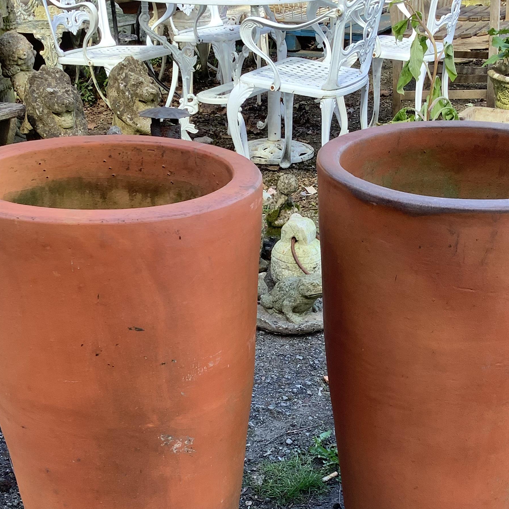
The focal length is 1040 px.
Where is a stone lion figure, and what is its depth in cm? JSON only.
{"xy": [131, 96], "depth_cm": 365.7}
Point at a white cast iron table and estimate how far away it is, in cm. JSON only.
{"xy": [258, 1], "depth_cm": 331.9}
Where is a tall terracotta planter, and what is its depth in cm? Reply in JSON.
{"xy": [119, 367], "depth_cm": 189.2}
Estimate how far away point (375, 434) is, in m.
2.14
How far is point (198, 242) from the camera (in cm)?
186.5
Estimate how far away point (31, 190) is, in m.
2.09
